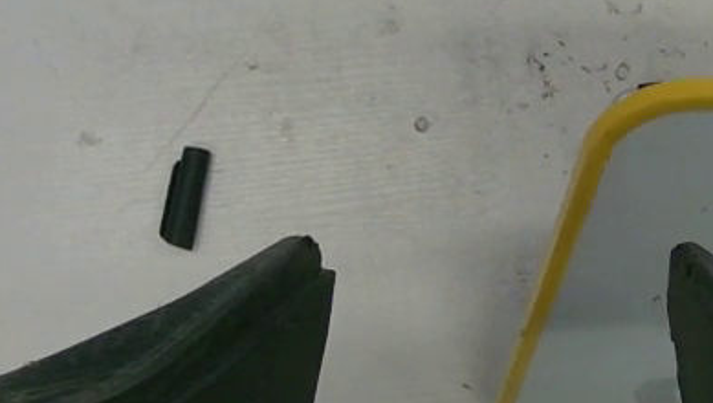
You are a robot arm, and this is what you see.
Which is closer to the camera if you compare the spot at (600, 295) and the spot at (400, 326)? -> spot at (600, 295)
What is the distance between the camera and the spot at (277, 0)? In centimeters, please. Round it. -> 36
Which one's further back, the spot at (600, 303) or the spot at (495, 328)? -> spot at (495, 328)
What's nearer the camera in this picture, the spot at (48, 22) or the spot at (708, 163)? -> spot at (708, 163)
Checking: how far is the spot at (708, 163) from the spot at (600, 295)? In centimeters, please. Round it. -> 7
